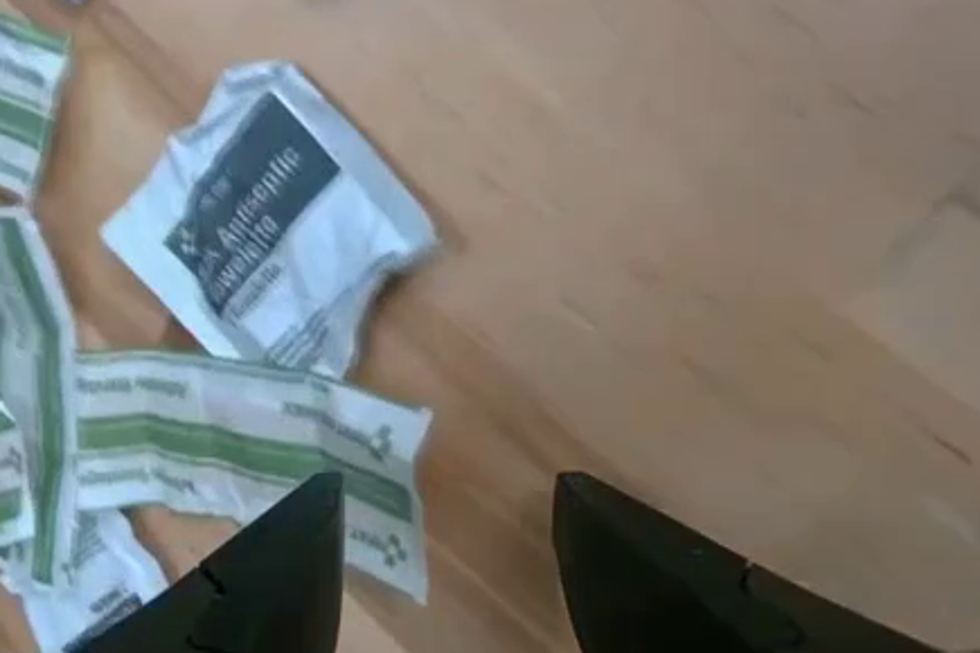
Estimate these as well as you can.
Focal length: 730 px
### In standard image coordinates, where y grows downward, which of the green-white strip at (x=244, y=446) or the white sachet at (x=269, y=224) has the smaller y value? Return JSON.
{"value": "the white sachet"}

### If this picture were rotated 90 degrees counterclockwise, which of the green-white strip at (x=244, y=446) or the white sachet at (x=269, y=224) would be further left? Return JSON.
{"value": "the white sachet"}

